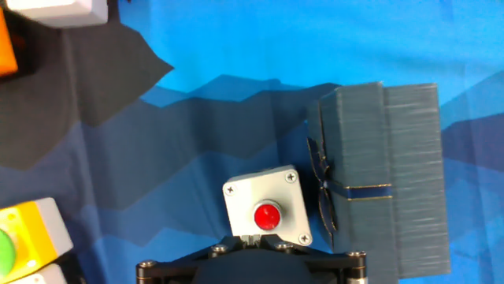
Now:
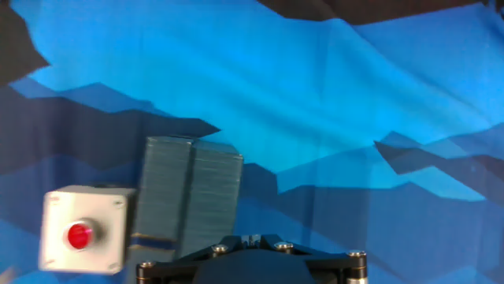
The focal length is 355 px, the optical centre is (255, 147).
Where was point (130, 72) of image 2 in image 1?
[250, 56]
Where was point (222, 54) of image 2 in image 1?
[335, 12]
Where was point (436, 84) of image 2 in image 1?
out of view
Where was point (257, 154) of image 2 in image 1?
hidden
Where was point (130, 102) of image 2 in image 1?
[257, 84]
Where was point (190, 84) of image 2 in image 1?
[311, 51]
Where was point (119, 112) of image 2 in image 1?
[249, 97]
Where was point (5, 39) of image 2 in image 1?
[126, 56]
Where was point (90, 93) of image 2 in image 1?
[218, 86]
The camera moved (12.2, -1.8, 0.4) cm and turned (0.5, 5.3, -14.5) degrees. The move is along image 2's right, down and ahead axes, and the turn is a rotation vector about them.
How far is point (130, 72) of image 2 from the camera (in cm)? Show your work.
Same point in image 1: (250, 56)
Lens distortion: small
Corrected for the turn = (250, 56) rotated by (-0.5, -5.3, 14.5) degrees = (240, 57)
Shift in x = 240 − 130 = 110 px
Pixels from centre = 240 − 255 = -15 px
Depth = (focal length × move right − pixels from centre × move ahead) ÷ shift = (355 × 12.2 − (-15) × 0.4) ÷ 110 = (4331 − (-6)) ÷ 110 = 4337 ÷ 110 = 39.4 cm
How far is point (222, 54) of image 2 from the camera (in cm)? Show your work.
Same point in image 1: (335, 12)
Lens distortion: small
Corrected for the turn = (335, 12) rotated by (-0.5, -5.3, 14.5) degrees = (331, 38)
Shift in x = 331 − 222 = 109 px
Pixels from centre = 331 − 255 = 76 px
Depth = (focal length × move right − pixels from centre × move ahead) ÷ shift = (355 × 12.2 − 76 × 0.4) ÷ 109 = (4331 − 30.4) ÷ 109 = 4300.6 ÷ 109 = 39.5 cm
